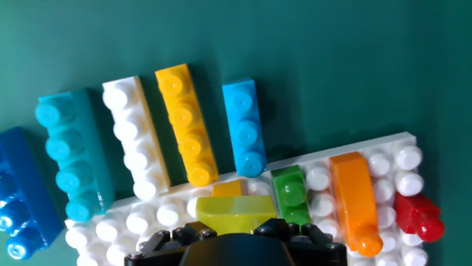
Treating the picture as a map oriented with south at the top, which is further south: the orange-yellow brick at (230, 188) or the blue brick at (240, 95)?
the blue brick
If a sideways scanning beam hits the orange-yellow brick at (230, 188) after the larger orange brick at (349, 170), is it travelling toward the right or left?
left
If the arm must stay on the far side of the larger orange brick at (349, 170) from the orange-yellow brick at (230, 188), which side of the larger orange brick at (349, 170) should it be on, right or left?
right
